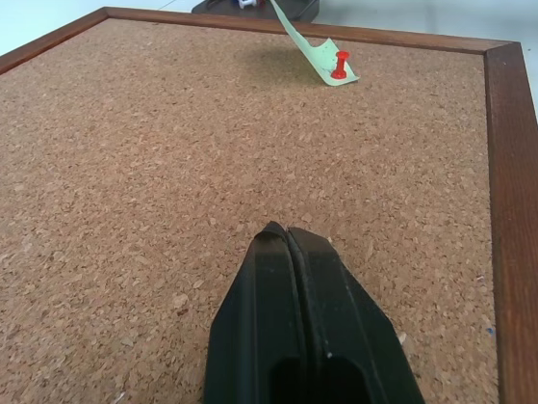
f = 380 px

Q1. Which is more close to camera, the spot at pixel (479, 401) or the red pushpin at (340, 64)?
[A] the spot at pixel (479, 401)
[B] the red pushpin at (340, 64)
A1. A

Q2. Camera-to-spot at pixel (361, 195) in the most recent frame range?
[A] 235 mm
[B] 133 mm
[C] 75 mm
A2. B

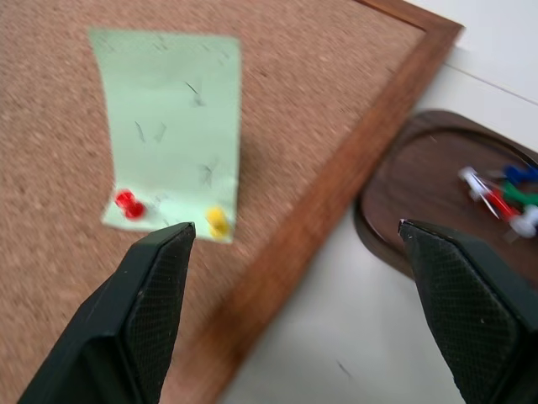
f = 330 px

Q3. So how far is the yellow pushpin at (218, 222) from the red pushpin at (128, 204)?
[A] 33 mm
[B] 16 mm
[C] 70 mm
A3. A

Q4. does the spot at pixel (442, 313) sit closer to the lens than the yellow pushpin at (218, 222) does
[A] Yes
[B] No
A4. A

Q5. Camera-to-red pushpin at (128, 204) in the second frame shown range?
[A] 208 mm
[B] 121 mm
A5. B

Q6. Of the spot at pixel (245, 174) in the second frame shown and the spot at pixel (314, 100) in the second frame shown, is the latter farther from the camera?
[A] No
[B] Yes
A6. B

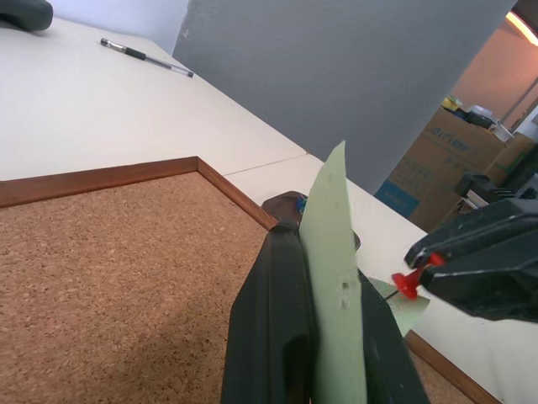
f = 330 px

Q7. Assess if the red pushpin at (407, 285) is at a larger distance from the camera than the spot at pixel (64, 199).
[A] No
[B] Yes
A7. A

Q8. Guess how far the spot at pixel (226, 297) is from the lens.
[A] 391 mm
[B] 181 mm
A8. B

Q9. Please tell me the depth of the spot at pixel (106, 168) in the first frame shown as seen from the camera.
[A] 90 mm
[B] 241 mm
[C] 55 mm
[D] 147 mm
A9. D

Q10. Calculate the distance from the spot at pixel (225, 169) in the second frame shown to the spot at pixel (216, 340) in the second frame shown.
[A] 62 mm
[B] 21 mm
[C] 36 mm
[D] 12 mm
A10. A

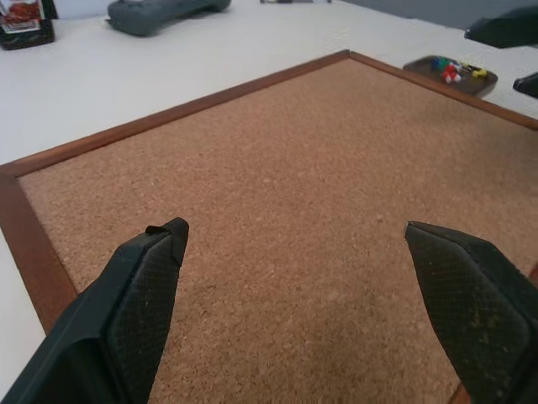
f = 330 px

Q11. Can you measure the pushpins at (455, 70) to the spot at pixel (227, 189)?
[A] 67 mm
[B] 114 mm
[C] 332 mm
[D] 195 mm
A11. C

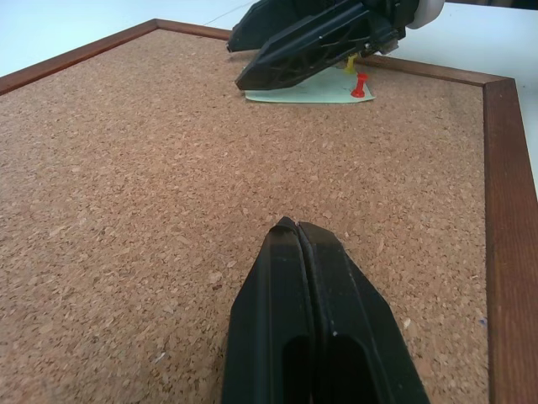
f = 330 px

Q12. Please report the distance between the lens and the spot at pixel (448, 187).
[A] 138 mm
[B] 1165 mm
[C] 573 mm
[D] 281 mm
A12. A

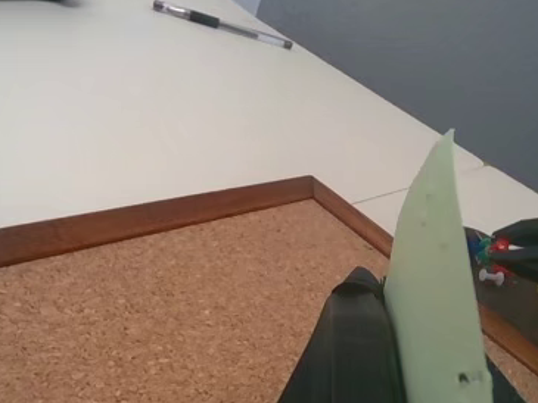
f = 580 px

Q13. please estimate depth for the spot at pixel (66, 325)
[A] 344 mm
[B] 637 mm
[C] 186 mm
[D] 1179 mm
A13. C

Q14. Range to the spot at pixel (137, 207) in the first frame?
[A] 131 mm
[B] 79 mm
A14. A

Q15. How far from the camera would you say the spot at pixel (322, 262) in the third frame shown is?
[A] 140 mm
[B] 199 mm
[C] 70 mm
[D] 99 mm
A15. C

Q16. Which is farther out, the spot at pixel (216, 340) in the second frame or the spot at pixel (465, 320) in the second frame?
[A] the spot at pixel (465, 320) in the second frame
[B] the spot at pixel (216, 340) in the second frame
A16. B

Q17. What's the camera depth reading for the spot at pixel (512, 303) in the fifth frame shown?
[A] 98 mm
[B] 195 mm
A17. A

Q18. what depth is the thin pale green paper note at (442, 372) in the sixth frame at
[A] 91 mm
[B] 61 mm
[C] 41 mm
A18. B

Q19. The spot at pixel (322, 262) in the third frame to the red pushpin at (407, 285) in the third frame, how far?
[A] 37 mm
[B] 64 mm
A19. A

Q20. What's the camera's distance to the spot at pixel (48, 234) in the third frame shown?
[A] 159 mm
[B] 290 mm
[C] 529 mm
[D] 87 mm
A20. A

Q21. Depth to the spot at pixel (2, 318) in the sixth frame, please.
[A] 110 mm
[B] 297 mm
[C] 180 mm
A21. C

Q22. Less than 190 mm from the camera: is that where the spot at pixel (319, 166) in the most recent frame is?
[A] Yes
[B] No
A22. B

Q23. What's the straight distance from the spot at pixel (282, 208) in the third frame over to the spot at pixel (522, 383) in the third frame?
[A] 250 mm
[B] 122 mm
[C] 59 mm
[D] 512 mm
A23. A

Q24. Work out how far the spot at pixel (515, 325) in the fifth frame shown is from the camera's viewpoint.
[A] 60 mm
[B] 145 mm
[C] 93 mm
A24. C

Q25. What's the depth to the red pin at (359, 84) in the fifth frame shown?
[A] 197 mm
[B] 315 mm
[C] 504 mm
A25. A

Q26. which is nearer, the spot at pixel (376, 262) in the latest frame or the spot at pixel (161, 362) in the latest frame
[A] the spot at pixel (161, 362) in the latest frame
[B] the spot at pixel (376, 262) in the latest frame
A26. A

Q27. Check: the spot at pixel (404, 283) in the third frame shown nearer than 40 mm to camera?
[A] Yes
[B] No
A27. B

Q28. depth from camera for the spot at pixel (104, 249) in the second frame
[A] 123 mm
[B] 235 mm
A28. A

